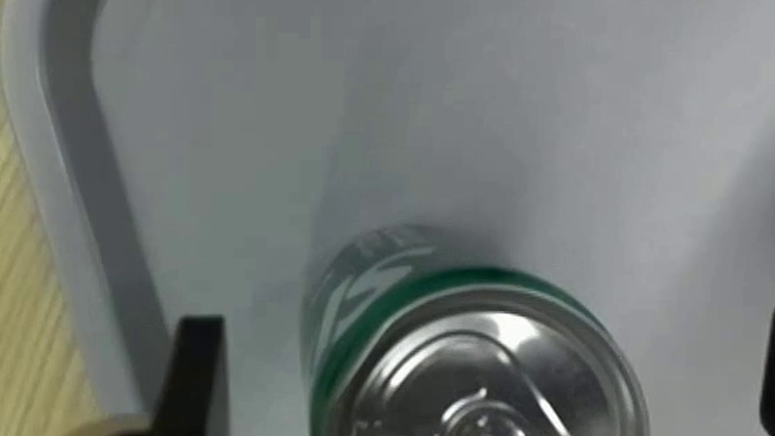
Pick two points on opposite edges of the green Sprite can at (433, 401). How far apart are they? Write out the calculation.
Physical size ≈ 5.7 cm
Edges: (311, 412), (637, 383)
Size in the image = √((637 − 311)² + (412 − 383)²) = 327 px
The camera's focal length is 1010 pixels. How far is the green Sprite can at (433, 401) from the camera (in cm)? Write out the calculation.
Depth = focal length × physical size / size in the image = 1010 × 5.7 / 327 = 17.6 cm
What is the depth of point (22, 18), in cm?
25.2
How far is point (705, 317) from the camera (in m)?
0.274
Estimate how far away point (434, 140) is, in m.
0.270
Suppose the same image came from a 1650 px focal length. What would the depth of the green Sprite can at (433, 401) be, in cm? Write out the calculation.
Depth = focal length × physical size / size in the image = 1650 × 5.7 / 327 = 28.8 cm
